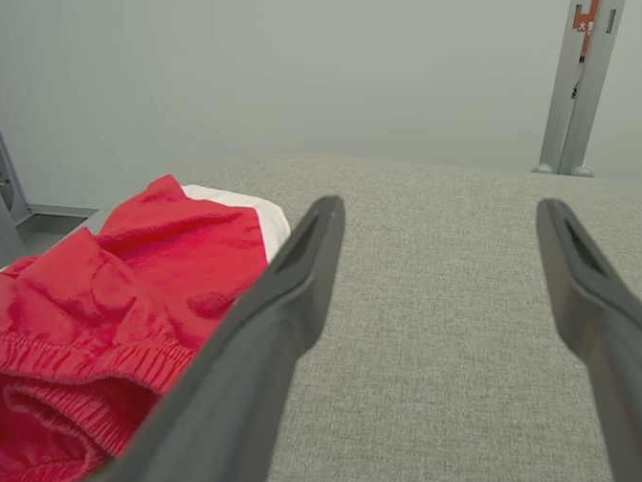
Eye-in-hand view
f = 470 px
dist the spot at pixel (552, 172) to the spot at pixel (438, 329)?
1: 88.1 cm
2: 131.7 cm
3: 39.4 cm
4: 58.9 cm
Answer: 4
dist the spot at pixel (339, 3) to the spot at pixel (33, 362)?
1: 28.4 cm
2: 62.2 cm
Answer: 2
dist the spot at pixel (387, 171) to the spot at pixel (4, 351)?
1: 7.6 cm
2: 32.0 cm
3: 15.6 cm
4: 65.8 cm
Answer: 2
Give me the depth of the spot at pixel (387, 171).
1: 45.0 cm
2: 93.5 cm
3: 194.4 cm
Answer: 1
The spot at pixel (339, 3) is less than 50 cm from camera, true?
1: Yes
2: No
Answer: 2
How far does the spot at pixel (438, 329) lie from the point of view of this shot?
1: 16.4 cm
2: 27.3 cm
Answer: 2
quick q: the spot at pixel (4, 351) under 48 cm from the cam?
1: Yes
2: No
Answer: 1
